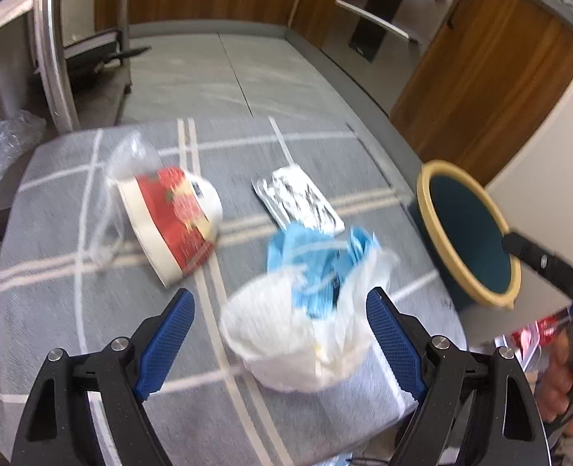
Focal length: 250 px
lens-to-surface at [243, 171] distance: 28.0 cm
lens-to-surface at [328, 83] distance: 102.3 cm
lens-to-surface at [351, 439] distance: 15.6 cm
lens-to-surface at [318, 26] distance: 96.3 cm
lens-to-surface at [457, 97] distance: 49.1 cm
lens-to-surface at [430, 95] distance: 57.0 cm
